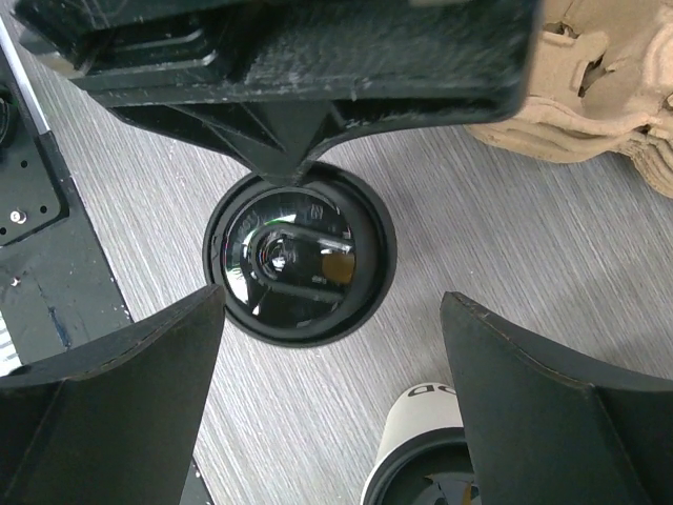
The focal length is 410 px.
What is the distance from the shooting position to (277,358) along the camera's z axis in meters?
0.309

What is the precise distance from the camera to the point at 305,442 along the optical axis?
0.307m

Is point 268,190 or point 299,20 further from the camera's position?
point 268,190

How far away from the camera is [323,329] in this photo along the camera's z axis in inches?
7.14

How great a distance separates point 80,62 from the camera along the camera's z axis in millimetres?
85

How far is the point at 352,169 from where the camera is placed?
0.300m

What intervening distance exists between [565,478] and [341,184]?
0.132 metres

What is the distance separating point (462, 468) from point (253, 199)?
0.144m

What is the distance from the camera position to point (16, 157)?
0.326m

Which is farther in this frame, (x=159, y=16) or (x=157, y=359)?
(x=157, y=359)

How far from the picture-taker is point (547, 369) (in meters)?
0.077

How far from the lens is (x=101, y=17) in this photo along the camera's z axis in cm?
7.4

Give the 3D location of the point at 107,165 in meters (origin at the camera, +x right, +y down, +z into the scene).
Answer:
(-0.183, -0.069, 0.325)

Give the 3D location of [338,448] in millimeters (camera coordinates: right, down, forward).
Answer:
(0, 146, 304)

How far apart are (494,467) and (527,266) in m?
0.213

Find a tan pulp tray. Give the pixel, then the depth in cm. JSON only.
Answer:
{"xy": [599, 95], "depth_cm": 23.3}

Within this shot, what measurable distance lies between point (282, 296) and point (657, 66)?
0.217 metres
